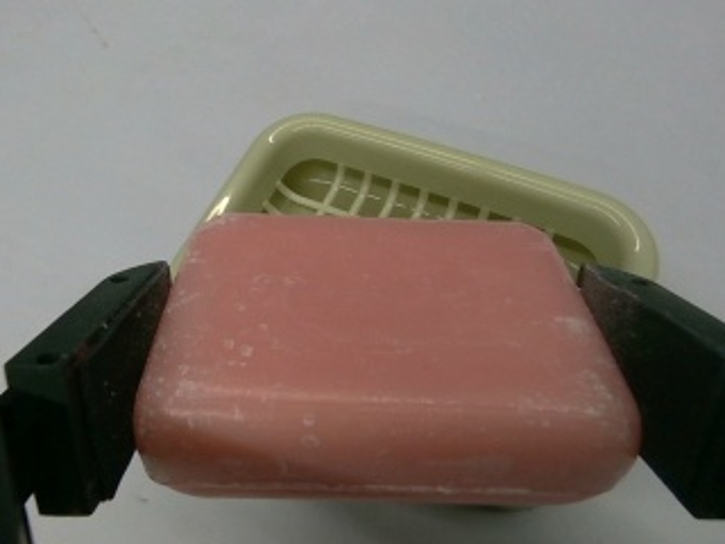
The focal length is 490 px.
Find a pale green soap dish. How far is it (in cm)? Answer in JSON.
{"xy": [325, 164], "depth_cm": 16.8}
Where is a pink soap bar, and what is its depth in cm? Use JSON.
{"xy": [381, 363], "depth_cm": 7.3}
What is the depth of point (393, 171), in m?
0.158
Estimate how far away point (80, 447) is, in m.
0.064
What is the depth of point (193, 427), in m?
0.068
